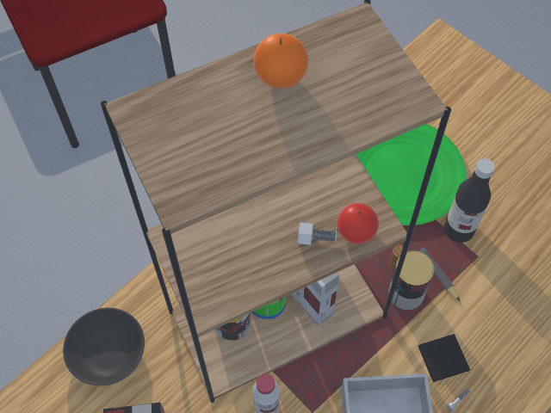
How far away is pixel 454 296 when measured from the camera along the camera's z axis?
1483 millimetres

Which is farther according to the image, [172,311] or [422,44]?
[422,44]

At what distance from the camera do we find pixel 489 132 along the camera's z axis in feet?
5.487

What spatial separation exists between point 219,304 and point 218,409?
0.335 metres

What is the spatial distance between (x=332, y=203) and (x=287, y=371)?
14.57 inches

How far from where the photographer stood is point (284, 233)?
1190 mm

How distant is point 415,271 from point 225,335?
1.156 ft

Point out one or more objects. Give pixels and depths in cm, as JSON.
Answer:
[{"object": "bottle", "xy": [266, 395], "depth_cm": 128.8}, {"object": "can", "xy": [412, 280], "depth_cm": 137.5}]

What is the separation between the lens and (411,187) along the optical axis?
1.603 meters

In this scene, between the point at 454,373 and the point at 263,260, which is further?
the point at 454,373

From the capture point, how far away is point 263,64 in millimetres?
888

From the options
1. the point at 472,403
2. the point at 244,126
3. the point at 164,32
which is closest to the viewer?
the point at 244,126

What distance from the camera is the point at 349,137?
89.4 cm

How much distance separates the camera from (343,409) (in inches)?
54.73

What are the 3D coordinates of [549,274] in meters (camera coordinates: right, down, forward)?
(0.519, 0.129, 1.512)

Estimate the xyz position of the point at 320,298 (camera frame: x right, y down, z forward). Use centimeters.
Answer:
(7.6, 15.3, 133.7)

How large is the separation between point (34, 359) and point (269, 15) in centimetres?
151.2

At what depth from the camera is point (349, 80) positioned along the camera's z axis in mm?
932
